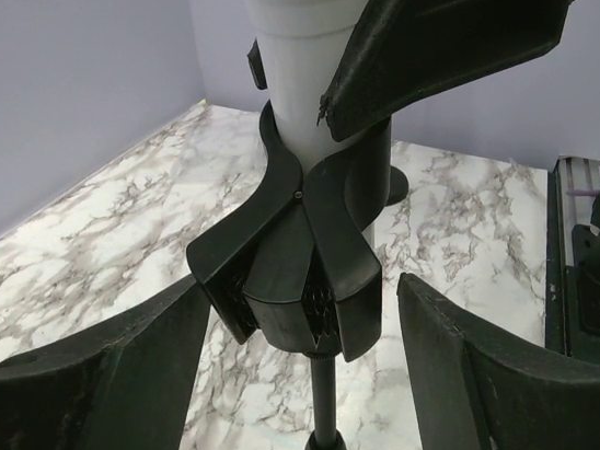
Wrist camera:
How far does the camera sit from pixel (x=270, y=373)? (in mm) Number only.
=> 434
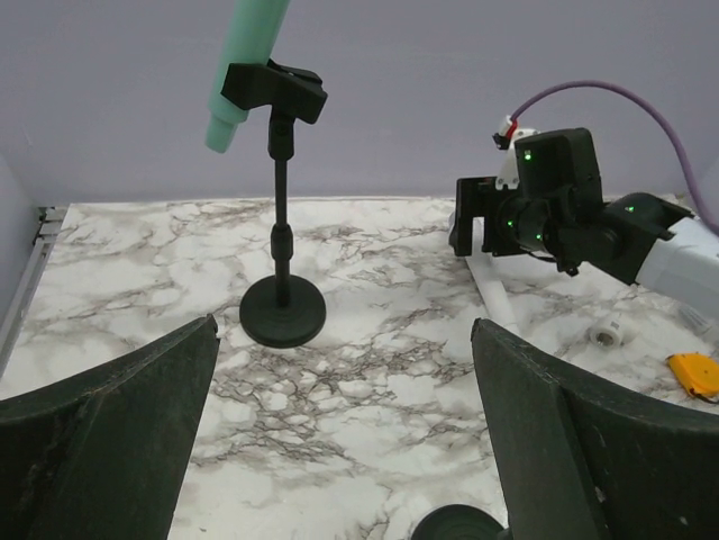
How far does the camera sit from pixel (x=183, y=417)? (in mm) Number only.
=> 123
